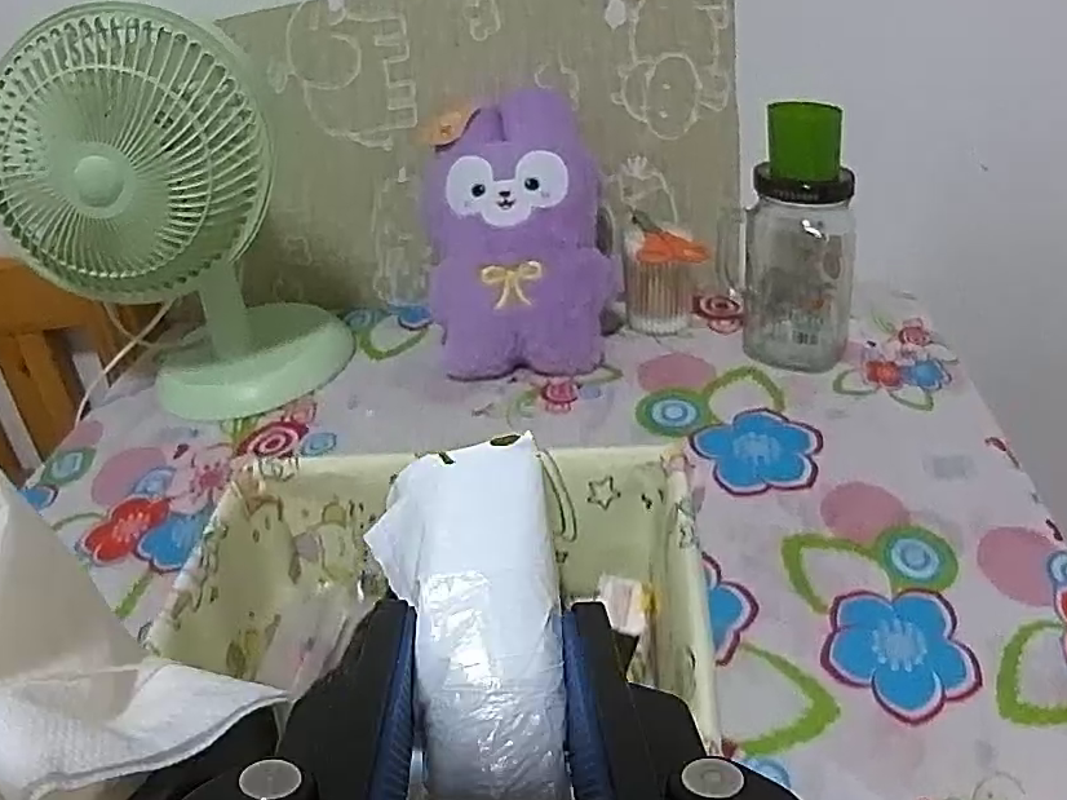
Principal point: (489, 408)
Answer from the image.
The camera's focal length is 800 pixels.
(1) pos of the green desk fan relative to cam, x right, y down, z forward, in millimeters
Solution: (-222, -158, 448)
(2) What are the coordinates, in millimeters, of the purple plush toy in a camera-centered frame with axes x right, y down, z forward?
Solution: (24, -134, 558)
